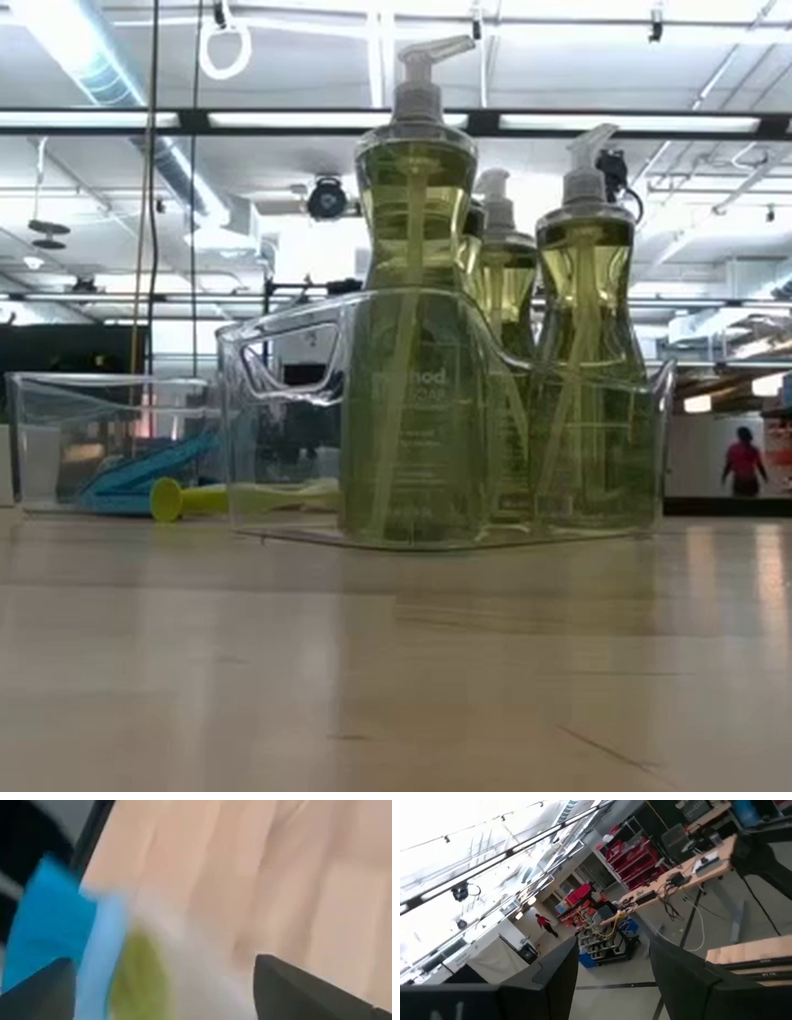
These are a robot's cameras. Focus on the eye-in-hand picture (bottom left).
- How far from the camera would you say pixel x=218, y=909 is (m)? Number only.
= 0.345
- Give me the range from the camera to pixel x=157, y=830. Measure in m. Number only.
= 0.381
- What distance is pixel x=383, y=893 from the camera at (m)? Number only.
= 0.332
